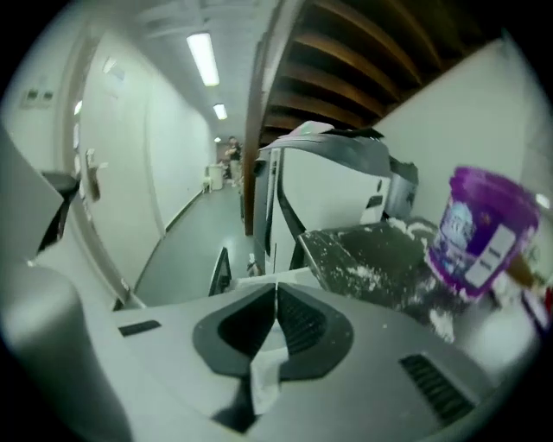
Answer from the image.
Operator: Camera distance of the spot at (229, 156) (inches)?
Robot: 160.5in
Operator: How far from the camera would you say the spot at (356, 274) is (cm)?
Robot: 13.1cm
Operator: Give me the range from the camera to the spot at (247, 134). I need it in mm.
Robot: 1205mm
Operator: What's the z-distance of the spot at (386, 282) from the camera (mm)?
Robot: 115mm
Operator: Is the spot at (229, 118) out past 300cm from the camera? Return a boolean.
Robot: True
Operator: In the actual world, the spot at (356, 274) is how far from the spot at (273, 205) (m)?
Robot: 0.490m
